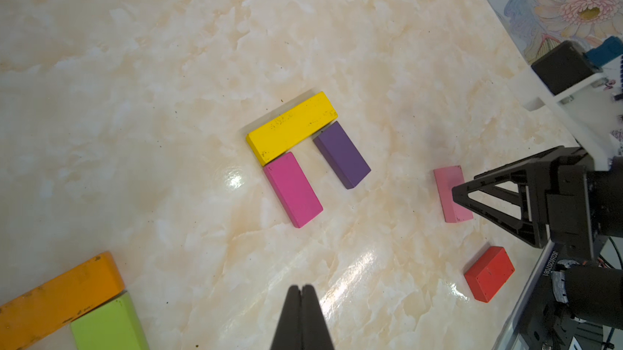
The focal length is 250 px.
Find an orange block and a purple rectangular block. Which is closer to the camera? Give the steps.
Orange block: pixel (28, 315), depth ≈ 15.0 cm
Purple rectangular block: pixel (334, 143), depth ≈ 24.5 cm
Compare the depths: 15.0 < 24.5
Answer: orange block
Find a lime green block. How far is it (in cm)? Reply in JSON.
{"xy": [112, 345], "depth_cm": 15.9}
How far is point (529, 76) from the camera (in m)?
0.196
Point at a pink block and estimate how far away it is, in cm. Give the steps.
Location: (299, 201)
Edges: (276, 159), (310, 219)
Size in pixels = √((310 - 276)² + (219 - 159)²) = 69 px
Actual size ≈ 5.9 cm
Distance = focal length · actual size / size in pixels = 250 · 5.9 / 69 = 21.4 cm
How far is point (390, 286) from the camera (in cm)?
25.1
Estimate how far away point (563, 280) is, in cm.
31.5
